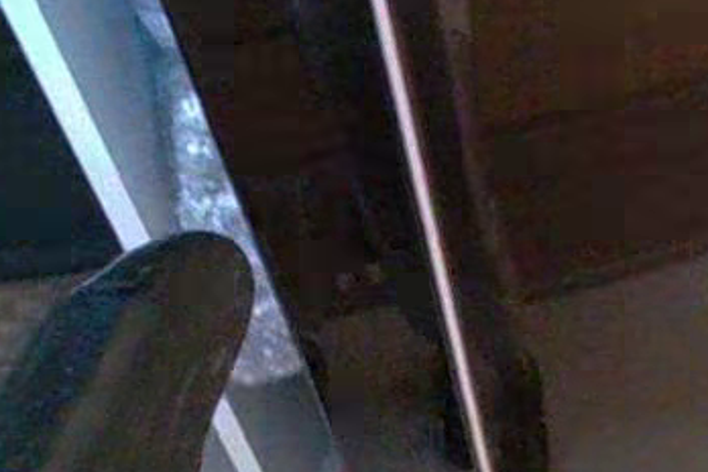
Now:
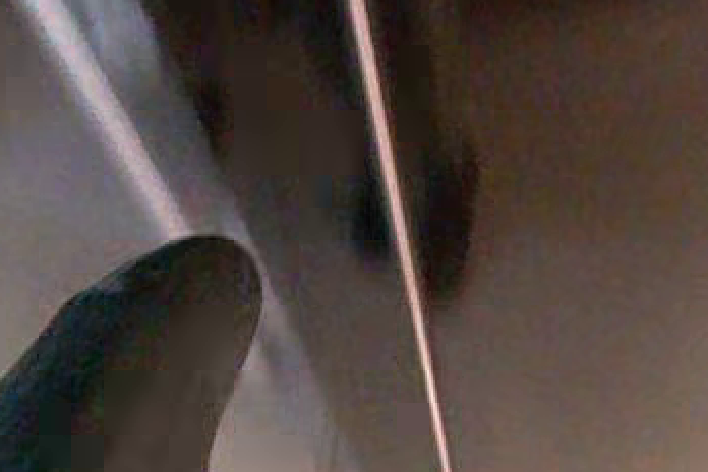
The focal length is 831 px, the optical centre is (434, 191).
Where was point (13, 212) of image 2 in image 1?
out of view
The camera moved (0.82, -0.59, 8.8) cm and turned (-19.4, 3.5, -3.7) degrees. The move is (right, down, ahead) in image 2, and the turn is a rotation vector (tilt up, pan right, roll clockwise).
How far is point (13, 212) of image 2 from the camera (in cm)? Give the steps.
Same point in image 1: out of view, so can't triangulate
Estimated depth ≈ 88.5 cm
